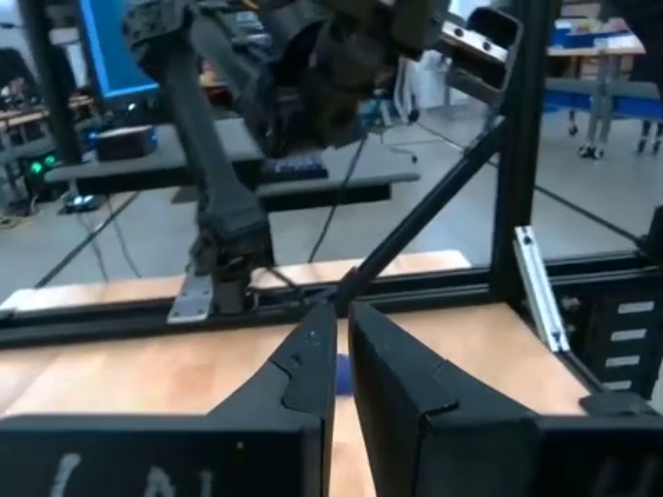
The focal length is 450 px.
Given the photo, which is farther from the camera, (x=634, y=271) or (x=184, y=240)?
(x=184, y=240)

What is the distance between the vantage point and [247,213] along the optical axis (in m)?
0.547

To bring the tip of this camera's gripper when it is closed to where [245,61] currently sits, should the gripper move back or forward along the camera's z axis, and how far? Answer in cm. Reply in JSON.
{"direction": "forward", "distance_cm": 31.8}

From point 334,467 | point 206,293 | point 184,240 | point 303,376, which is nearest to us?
point 303,376

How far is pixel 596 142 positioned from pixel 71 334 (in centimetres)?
464.4

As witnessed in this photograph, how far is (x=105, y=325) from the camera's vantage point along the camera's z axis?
1.839 ft

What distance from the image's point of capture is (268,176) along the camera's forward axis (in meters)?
0.939

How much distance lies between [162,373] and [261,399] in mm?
481

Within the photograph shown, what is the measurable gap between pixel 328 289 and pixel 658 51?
46.9 centimetres

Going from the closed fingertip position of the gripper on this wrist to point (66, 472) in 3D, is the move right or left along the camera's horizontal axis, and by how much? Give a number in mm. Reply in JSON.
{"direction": "left", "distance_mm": 24}

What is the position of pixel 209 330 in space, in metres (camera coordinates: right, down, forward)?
(-0.158, 0.106, 0.564)

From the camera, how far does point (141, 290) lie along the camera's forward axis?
659mm

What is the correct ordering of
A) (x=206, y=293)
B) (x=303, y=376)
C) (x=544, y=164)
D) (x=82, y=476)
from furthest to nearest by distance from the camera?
(x=544, y=164)
(x=206, y=293)
(x=303, y=376)
(x=82, y=476)

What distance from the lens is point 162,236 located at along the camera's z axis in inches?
120.46

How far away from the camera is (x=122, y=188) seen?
0.896 metres

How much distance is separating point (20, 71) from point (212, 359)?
5126mm

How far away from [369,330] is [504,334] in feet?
1.605

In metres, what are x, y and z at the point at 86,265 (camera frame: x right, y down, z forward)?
(-1.557, 0.110, 2.728)

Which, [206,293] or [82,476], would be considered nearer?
[82,476]

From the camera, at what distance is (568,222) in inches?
112.05

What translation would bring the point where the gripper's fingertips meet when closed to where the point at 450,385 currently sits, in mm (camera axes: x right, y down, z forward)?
(15, 0, -43)

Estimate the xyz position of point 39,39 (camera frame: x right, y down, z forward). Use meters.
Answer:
(-0.567, -0.406, 0.827)

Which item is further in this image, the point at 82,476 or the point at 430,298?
the point at 430,298

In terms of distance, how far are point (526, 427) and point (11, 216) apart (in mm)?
4438

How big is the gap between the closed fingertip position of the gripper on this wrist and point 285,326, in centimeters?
47.0

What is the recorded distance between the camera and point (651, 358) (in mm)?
643

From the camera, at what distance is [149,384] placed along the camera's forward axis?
0.474m
